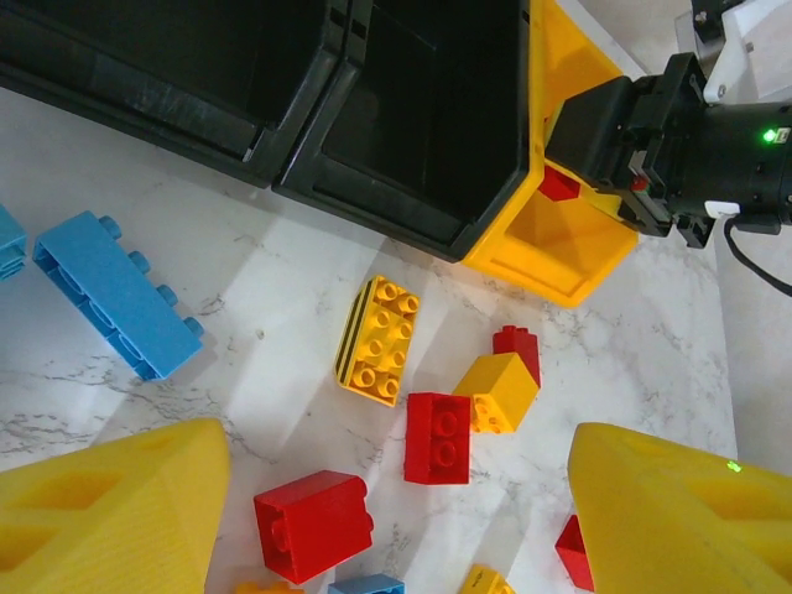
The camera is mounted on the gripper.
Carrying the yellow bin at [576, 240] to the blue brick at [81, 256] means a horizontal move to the left in the frame.
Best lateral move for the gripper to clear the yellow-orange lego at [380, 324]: right.
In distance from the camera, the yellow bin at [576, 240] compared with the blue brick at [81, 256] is farther.
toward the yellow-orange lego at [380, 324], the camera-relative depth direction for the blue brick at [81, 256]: farther
